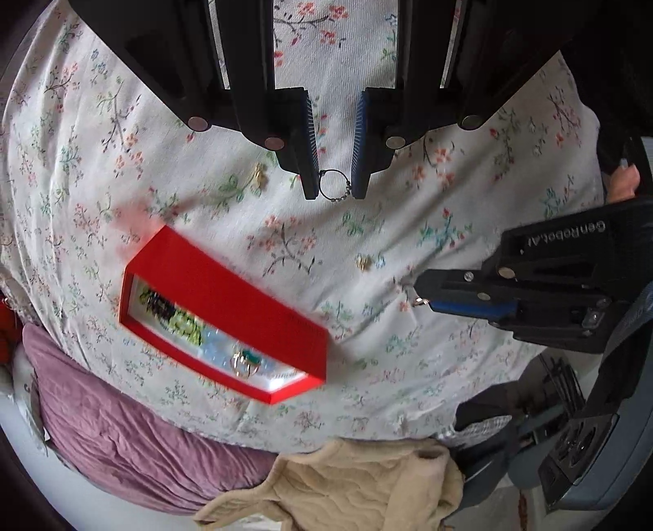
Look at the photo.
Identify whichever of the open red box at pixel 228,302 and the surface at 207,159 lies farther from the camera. the open red box at pixel 228,302
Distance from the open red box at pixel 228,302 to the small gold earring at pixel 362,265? 10.7 cm
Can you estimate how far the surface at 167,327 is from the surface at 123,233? 9.6 cm
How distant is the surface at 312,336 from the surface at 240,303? 7.3 cm
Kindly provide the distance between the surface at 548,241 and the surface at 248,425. 47.2 cm
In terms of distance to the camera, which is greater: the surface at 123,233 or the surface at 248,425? the surface at 248,425
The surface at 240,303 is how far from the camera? 18.6 cm
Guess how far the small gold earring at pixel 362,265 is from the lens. 19.4 cm
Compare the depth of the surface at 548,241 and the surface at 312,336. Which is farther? the surface at 312,336
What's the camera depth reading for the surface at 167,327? 18.8 cm
